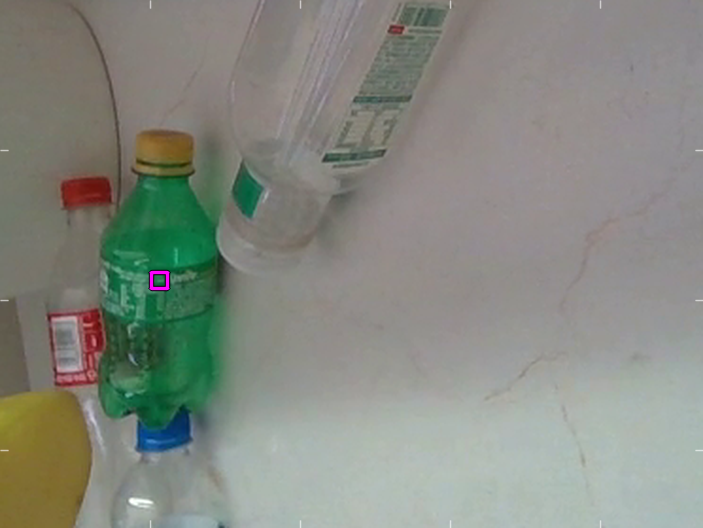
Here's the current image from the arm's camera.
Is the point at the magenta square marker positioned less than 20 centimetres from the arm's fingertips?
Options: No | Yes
No
